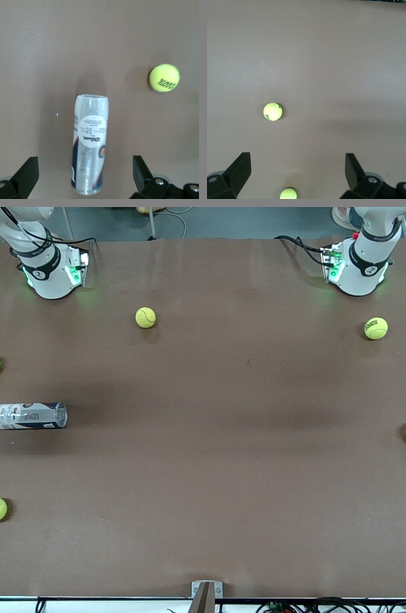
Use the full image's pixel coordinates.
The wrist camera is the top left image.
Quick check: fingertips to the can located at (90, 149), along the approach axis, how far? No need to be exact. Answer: 7 in
